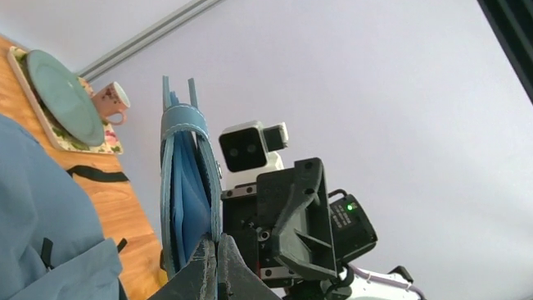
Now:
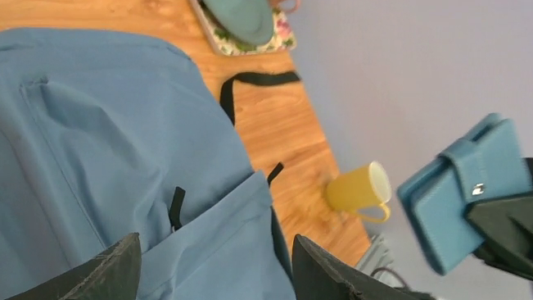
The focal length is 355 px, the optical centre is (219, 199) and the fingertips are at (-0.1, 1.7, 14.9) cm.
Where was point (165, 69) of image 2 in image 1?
[23, 142]
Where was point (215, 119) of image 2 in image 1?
[72, 188]
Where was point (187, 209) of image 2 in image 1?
[55, 256]
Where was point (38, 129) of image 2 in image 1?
out of view
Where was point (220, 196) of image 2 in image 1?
[81, 251]
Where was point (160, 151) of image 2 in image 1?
[31, 203]
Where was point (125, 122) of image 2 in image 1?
[1, 171]
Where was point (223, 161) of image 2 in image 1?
[82, 224]
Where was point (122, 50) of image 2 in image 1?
out of view
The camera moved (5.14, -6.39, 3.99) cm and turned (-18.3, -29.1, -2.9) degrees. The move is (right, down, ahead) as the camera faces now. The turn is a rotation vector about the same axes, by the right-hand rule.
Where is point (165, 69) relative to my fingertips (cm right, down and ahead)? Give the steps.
Match in image 1: (23, 142)
Lens distortion: small
Without the rotation = (23, 142) rotated by (18.3, 29.1, 2.9) degrees = (218, 24)
Disparity in x = 218 − 165 = 53 px
Pixels from centre = 218 − 219 = -1 px
Depth = (focal length × move right − pixels from centre × move ahead) ÷ disparity = (355 × 5.14 − (-1) × 3.99) ÷ 53 = (1824.7 − (-3.99)) ÷ 53 = 1828.69 ÷ 53 = 34.5 cm
Right of the camera = (x − centre x) × depth ÷ focal length = (165 − 219) × 34.5 ÷ 355 = -5.2 cm
Down from the camera = (y − centre y) × depth ÷ focal length = (69 − 199) × 34.5 ÷ 355 = -12.6 cm
Offset = (right, down, depth) − fingertips = (-5.2, -12.6, 34.5) − (-0.1, 1.7, 14.9) = (-5.1, -14.3, 19.6) cm
Between the fingers? no
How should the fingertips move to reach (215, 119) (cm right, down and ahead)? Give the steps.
Match in image 1: (72, 188)
Lens distortion: small
Without the rotation = (72, 188) rotated by (18.3, 29.1, 2.9) degrees = (262, 69)
Disparity in y = 69 − 119 = -50 px
Pixels from centre = 69 − 199 = -130 px
Depth = (focal length × move down − pixels from centre × move ahead) ÷ disparity = (355 × (-6.39) − (-130) × 3.99) ÷ (-50) = (-2268.45 − (-518.7)) ÷ (-50) = -1749.75 ÷ (-50) = 35.0 cm
Right of the camera = (x − centre x) × depth ÷ focal length = (215 − 219) × 35.0 ÷ 355 = -0.4 cm
Down from the camera = (y − centre y) × depth ÷ focal length = (119 − 199) × 35.0 ÷ 355 = -7.9 cm
Offset = (right, down, depth) − fingertips = (-0.4, -7.9, 35.0) − (-0.1, 1.7, 14.9) = (-0.3, -9.6, 20.1) cm
Between the fingers? no
